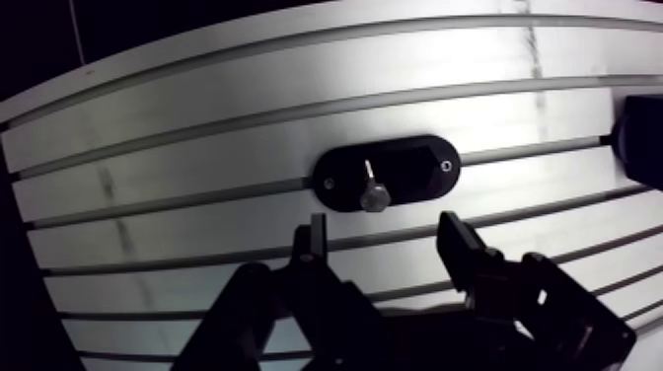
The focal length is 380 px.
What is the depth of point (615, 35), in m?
0.225
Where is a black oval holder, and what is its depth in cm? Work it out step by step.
Position in the image: (419, 168)
Endpoints: (310, 186), (461, 164)
Span in pixels = sqrt((461 - 310)^2 + (186 - 164)^2) = 153 px
True span: about 10.6 cm
Depth = focal length * true span / span in pixels = 380 * 10.6 / 153 = 26.3 cm
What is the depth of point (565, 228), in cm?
26.9
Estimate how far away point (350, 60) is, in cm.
24.5
